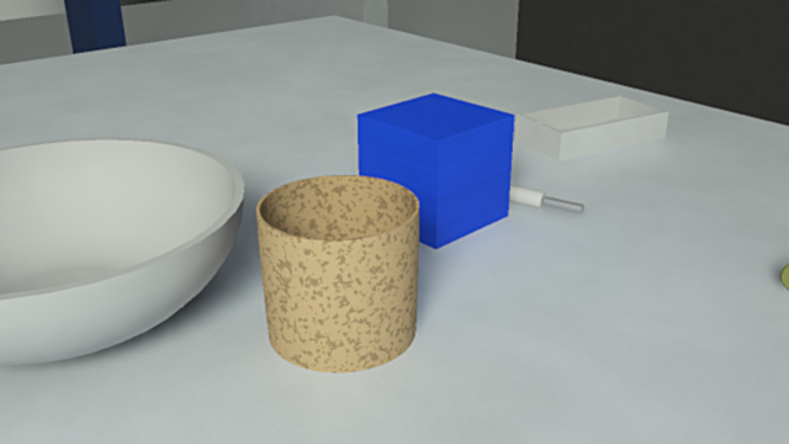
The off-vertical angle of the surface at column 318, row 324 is 1 degree.
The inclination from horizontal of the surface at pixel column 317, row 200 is 90 degrees.
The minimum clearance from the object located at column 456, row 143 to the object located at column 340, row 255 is 0.042 m.
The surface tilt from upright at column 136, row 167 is 21 degrees.
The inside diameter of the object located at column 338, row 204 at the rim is 0.047 m.
